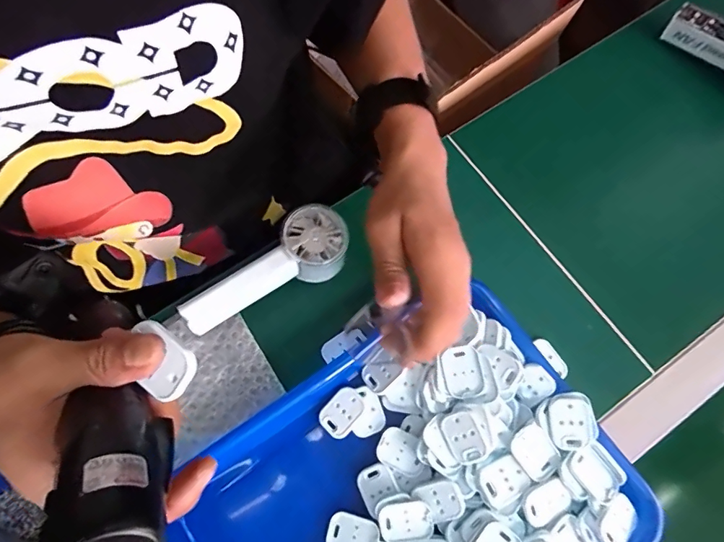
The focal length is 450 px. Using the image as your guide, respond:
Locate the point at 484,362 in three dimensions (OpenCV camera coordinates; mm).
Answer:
(98, 74, 360)

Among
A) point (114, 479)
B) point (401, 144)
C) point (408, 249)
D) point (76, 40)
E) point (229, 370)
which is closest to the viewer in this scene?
point (114, 479)

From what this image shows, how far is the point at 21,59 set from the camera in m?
0.207

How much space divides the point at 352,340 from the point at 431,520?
0.512 ft

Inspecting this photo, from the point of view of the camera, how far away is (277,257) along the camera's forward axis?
0.377m

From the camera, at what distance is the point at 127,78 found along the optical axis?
0.242 m

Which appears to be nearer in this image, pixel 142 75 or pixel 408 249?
pixel 142 75

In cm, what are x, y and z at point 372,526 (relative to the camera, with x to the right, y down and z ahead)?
(0.8, 19.8, 34.9)

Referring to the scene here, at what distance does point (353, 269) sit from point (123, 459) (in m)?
0.325

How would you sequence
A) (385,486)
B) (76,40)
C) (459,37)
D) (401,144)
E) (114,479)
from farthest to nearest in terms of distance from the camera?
(459,37)
(385,486)
(401,144)
(76,40)
(114,479)

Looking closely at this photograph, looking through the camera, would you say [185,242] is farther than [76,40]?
Yes

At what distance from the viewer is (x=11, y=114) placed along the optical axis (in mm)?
234

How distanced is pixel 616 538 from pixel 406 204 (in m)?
0.292

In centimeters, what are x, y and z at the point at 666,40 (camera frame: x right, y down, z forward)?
(34.1, -25.8, 50.3)

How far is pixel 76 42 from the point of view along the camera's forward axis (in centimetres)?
21.4

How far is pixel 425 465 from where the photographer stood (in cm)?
36.3

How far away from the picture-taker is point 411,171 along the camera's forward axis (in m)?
0.315

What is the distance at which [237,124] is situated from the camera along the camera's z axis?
0.322 m

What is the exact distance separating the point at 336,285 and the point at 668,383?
19.34 inches

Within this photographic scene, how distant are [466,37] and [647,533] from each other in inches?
27.92

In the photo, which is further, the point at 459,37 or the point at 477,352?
the point at 459,37

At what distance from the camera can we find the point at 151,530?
156 mm

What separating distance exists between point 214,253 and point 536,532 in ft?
1.152
